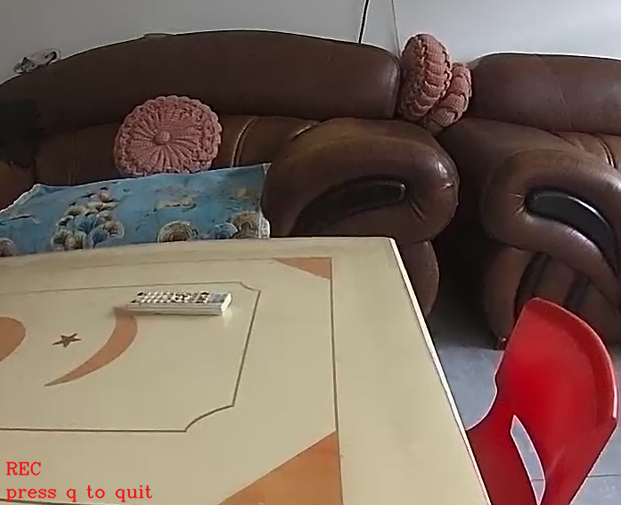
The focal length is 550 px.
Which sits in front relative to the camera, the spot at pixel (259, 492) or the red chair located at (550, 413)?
the spot at pixel (259, 492)
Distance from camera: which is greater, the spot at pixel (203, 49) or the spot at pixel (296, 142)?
the spot at pixel (203, 49)
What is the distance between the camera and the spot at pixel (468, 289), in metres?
1.60 m
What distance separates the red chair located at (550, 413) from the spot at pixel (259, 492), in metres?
0.38 m
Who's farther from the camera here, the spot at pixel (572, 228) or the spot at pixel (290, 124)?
the spot at pixel (290, 124)
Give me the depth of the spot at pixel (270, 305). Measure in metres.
0.73 m
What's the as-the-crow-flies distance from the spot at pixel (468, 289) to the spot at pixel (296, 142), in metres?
0.67 m
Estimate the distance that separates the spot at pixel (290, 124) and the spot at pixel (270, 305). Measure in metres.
1.25 m
